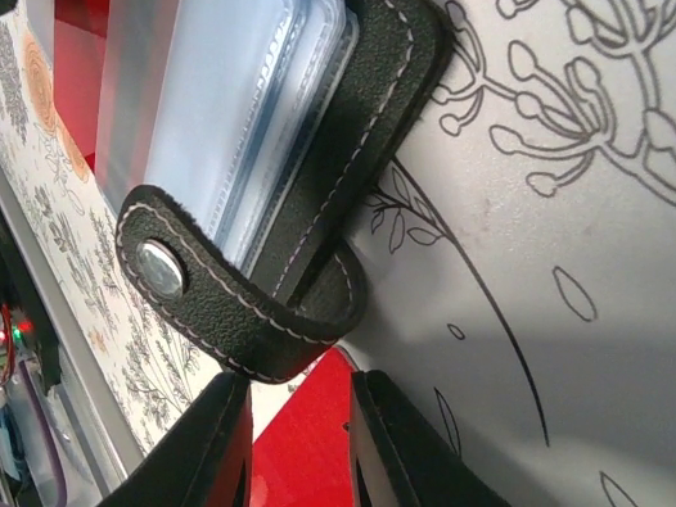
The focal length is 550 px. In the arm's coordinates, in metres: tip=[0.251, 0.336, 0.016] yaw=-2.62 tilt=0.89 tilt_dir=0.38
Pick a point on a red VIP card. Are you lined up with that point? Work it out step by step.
Red VIP card: pixel (301, 448)
Spot straight below the gripper: (350, 377)
Offset right in the picture ≈ -0.016 m
Offset up in the picture ≈ -0.029 m
Picture right, in the arm's axes = (cos(yaw), sin(yaw)) = (cos(-2.62), sin(-2.62)) = (-0.867, -0.498)
Picture up, in the arm's axes = (-sin(yaw), cos(yaw)) = (0.498, -0.867)
Move = offset right × picture right + offset up × picture up = -0.016 × (-0.867, -0.498) + (-0.029) × (0.498, -0.867) = (-0.001, 0.033) m
New position = tip + move = (0.251, 0.336) + (-0.001, 0.033) = (0.250, 0.369) m
Length of the move = √((-0.001)² + 0.033²) = 0.033 m
Lined up (within 0.02 m)? 0.033 ≥ 0.02, so no
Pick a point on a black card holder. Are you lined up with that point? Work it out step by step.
Black card holder: pixel (262, 320)
Spot straight below the gripper: (350, 377)
Offset right in the picture ≈ 0.007 m (measured in the arm's xy plane; from this camera angle, the point appears left of the landing spot)
Offset up in the picture ≈ 0.024 m
Picture right, in the arm's axes = (cos(yaw), sin(yaw)) = (cos(-2.62), sin(-2.62)) = (-0.867, -0.498)
Picture up, in the arm's axes = (-sin(yaw), cos(yaw)) = (0.498, -0.867)
Move = offset right × picture right + offset up × picture up = 0.007 × (-0.867, -0.498) + 0.024 × (0.498, -0.867) = (0.006, -0.024) m
New position = tip + move = (0.251, 0.336) + (0.006, -0.024) = (0.257, 0.312) m
Length of the move = √(0.006² + (-0.024)²) = 0.025 m
Lined up (within 0.02 m)? 0.025 ≥ 0.02, so no
